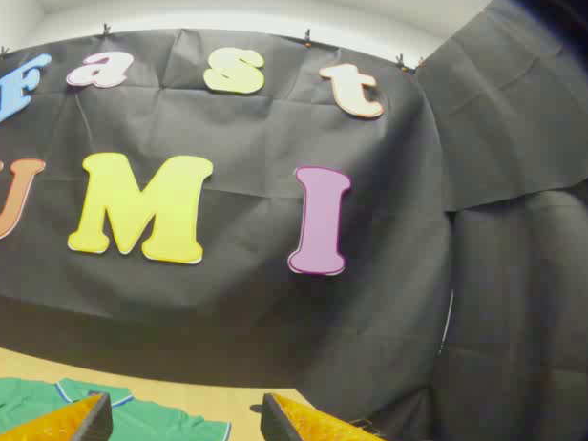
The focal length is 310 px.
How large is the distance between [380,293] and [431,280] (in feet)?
0.604

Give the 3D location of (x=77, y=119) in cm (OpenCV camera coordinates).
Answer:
(-63.1, -39.9, 74.1)

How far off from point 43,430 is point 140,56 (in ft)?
4.048

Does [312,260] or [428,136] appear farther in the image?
[428,136]

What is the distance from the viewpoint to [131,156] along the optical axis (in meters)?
0.744

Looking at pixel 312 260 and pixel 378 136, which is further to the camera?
pixel 378 136

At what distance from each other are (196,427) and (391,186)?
0.862 meters

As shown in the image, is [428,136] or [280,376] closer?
[280,376]

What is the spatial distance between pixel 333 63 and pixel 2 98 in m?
1.304

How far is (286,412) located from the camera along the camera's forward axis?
4.47 inches

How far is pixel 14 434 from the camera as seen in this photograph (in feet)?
0.155

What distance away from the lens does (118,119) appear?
77.2cm

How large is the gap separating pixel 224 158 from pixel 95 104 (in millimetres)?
484

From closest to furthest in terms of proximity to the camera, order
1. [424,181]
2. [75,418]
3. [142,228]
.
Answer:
1. [75,418]
2. [142,228]
3. [424,181]

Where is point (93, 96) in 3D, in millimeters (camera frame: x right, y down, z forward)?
(-603, -504, 779)

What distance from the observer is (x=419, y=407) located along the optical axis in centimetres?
71.6

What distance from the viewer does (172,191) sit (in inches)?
29.13

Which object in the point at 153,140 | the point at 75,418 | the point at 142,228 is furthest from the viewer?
the point at 153,140

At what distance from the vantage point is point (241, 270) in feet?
2.350

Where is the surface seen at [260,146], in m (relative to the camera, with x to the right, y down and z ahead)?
(-0.086, -0.242, 0.862)

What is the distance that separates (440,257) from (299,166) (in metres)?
0.519

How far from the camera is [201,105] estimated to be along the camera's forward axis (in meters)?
0.873

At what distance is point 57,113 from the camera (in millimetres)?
732
